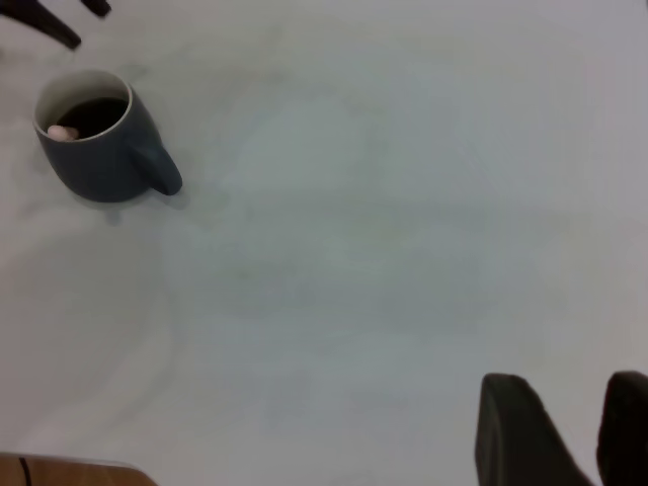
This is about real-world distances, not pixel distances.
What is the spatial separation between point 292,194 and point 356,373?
180mm

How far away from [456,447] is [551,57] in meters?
0.43

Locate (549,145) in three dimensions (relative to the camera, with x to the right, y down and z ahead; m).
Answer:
(0.224, -0.100, 0.602)

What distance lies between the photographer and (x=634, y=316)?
512 mm

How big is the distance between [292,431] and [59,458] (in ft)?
0.56

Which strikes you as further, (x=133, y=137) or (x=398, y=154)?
(x=398, y=154)

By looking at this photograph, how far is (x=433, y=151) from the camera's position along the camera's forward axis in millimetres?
599

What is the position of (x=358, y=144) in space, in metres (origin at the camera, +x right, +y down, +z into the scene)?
(0.040, -0.102, 0.603)

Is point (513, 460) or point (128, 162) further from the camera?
point (128, 162)

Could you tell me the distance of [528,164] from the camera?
591mm

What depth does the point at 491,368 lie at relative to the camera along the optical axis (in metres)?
0.49

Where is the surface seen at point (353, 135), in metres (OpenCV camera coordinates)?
(0.035, -0.112, 0.609)

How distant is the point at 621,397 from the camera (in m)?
0.12

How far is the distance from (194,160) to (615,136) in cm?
41.0

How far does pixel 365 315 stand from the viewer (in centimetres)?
51.1

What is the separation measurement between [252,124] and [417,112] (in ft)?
0.55

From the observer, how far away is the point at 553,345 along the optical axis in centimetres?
49.9

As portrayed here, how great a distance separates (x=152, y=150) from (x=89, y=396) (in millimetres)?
205

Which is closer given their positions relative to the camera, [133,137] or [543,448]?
[543,448]

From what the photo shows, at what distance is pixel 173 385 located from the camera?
48.0cm

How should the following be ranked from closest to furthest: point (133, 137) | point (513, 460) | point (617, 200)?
point (513, 460) → point (133, 137) → point (617, 200)

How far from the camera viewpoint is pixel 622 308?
51.6 centimetres

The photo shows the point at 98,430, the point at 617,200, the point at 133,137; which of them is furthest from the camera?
the point at 617,200
